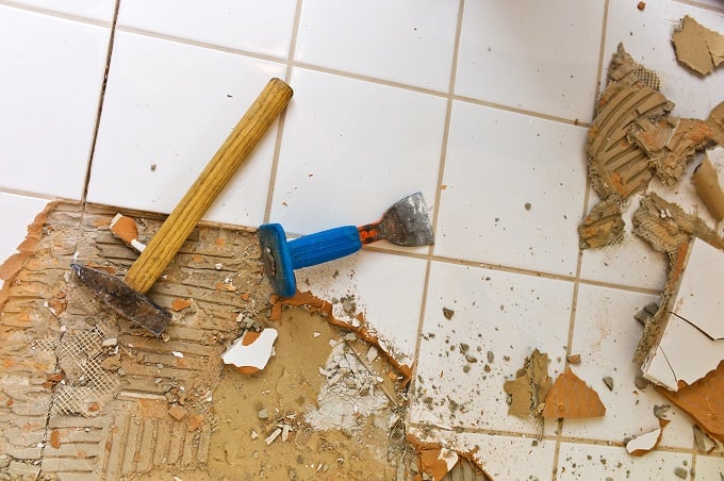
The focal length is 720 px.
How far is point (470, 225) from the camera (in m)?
0.900
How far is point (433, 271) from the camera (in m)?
0.889
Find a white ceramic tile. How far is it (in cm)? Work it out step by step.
Pixel: (178, 128)
Opposite edges: (142, 36), (214, 219)
Size in pixels = √((214 − 142)² + (219 − 36)²) = 197 px
True size ≈ 23.0 cm
Distance from the camera = focal length × true size / size in pixels = 720 × 23.0 / 197 = 84.1 cm
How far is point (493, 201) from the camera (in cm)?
90.6
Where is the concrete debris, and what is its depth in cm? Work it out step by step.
Pixel: (636, 144)
Opposite edges: (593, 246), (659, 80)
Size in pixels = √((659 − 593)² + (246 − 80)²) = 179 px
True size ≈ 23.0 cm
Distance from the camera = focal length × true size / size in pixels = 720 × 23.0 / 179 = 92.5 cm
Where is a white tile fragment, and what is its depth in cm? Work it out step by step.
Pixel: (251, 350)
Opposite edges: (225, 362), (276, 338)
Size in pixels = √((276 − 225)² + (362 − 338)²) = 56 px
True size ≈ 6.6 cm
Distance from the camera = focal length × true size / size in pixels = 720 × 6.6 / 56 = 84.9 cm
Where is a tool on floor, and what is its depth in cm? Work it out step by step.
Pixel: (184, 217)
Opposite edges: (116, 309), (284, 83)
Size in pixels = √((284 − 116)² + (309 − 83)²) = 282 px
True size ≈ 31.8 cm
Distance from the camera = focal length × true size / size in pixels = 720 × 31.8 / 282 = 81.2 cm
